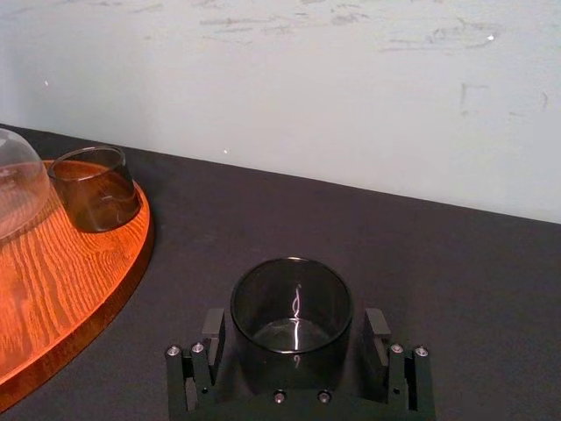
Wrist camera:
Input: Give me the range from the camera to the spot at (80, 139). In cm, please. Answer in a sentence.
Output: The camera sees the spot at (80, 139) at a depth of 53.0 cm.
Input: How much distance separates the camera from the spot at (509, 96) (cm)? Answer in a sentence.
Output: In camera coordinates, the spot at (509, 96) has a depth of 29.4 cm.
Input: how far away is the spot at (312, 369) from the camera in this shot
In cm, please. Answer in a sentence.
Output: The camera's distance to the spot at (312, 369) comes out to 17.2 cm.
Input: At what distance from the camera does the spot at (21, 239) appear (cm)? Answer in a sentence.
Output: Measured from the camera, the spot at (21, 239) is 32.1 cm away.
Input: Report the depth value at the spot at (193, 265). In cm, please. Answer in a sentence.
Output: The camera sees the spot at (193, 265) at a depth of 29.0 cm.
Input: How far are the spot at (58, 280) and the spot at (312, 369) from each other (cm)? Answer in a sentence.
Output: distance from the spot at (58, 280) to the spot at (312, 369) is roughly 22.4 cm
